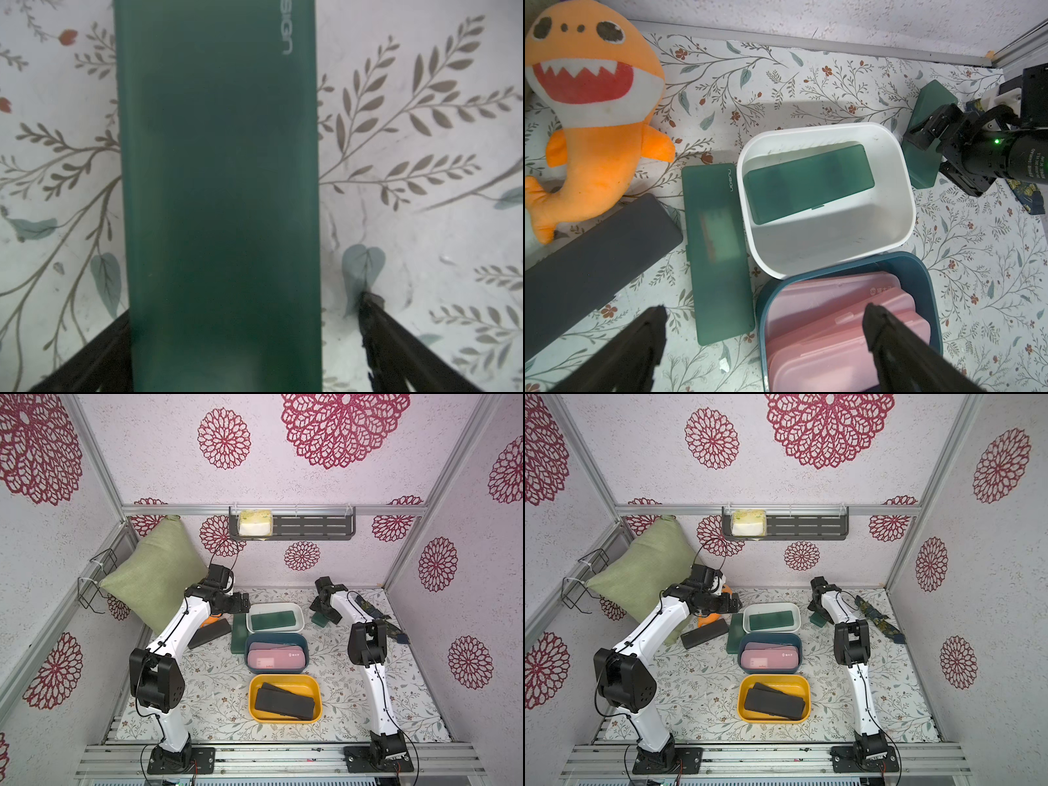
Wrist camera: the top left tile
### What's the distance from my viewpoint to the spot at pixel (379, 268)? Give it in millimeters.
101 mm

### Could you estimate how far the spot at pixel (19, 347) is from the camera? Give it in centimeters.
10.8 cm

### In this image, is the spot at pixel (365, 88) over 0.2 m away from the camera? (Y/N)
N

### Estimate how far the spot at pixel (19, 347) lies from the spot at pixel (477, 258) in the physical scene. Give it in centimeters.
22.3 cm

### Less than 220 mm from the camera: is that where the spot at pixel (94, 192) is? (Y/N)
Y

